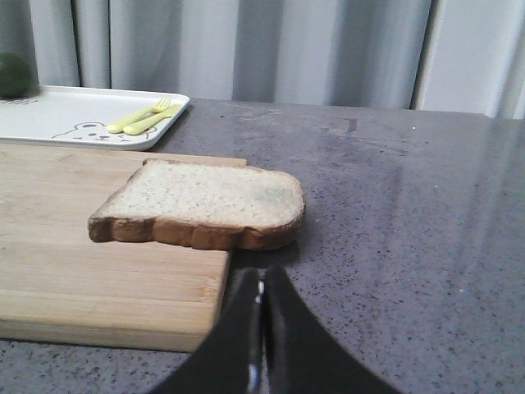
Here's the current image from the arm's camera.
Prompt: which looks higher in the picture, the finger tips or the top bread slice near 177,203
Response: The top bread slice near 177,203.

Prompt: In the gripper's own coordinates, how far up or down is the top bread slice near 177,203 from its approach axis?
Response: Down: 0.040 metres.

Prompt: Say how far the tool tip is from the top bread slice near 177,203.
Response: 0.183 metres.

